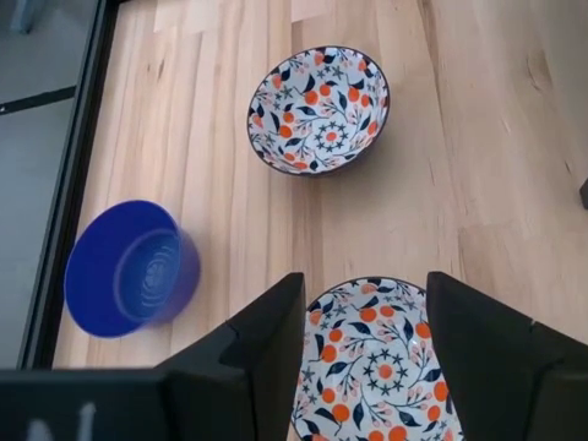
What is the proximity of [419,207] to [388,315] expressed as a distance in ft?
0.308

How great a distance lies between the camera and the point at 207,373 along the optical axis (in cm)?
5.9

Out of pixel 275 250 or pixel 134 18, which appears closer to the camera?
pixel 275 250

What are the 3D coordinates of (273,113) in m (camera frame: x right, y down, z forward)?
(-0.017, -0.095, 0.358)

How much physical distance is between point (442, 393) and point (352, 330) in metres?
0.074

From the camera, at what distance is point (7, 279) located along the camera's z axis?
1739 mm

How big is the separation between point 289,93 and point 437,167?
0.147 metres

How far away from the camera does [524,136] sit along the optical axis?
30.3cm

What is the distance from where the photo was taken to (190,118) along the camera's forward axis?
44.2 cm

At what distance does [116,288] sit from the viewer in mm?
397

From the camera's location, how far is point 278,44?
1.416ft

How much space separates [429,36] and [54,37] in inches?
96.56

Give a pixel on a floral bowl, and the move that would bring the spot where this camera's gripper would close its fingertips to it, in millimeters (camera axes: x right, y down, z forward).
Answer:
[375, 360], offset (39, 82, 175)

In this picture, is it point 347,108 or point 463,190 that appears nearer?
point 463,190

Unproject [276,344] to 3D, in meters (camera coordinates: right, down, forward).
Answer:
(-0.003, 0.023, 0.073)

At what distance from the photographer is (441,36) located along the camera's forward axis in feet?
1.185

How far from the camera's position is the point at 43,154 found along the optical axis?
76.00 inches

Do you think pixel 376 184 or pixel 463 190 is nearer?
pixel 463 190
